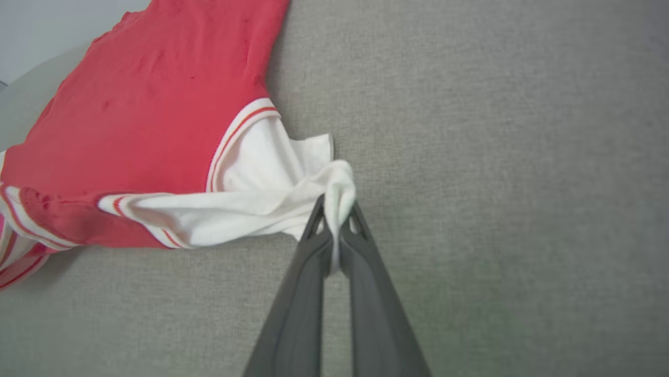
Tell me how far it is between the garment at <146, 120> and pixel <420, 31>. Round it. Spell it out. Answer: Twenty-four centimetres
What's the depth to the garment at <146, 120>? Round it. Spell it out. Answer: Twenty-two centimetres
Looking at this photo, what's the depth of pixel <420, 31>? Round it. Spell it out. Answer: Nineteen centimetres
Which has the lower depth value, pixel <611, 88> or pixel <571, 287>? Answer: Pixel <571, 287>
